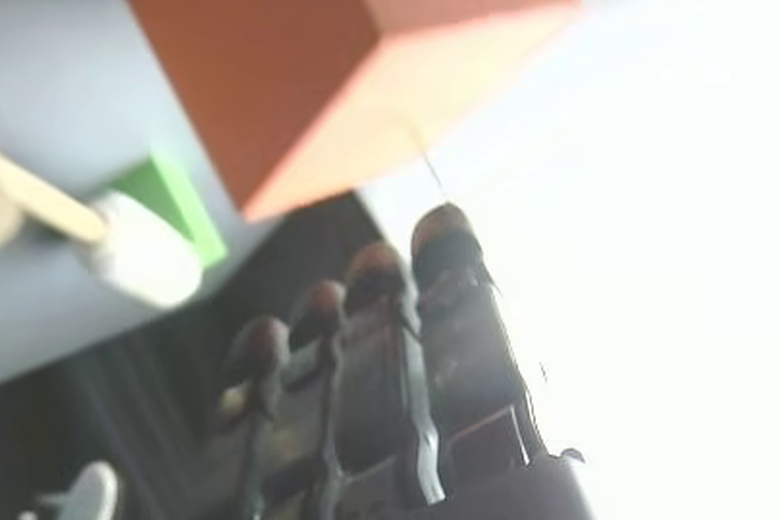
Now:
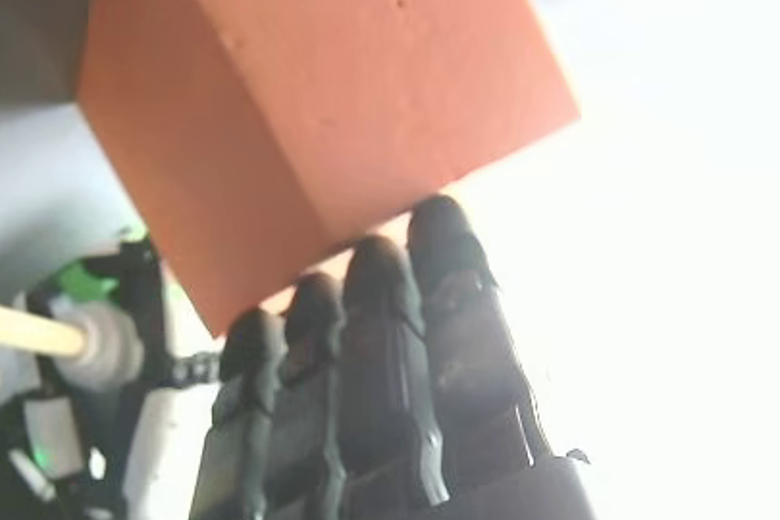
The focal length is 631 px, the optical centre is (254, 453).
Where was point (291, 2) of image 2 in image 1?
out of view
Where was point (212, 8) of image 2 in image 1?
out of view
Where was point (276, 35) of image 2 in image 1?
out of view
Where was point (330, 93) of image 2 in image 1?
out of view
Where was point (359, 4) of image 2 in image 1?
out of view
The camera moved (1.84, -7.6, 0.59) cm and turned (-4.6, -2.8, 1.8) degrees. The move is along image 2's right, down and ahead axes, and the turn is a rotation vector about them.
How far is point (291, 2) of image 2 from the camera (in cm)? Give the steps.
Match in image 1: out of view, so can't triangulate
Depth by eye ~ 15.2 cm
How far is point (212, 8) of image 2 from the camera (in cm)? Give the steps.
Match in image 1: out of view, so can't triangulate
Depth by eye ~ 14.5 cm
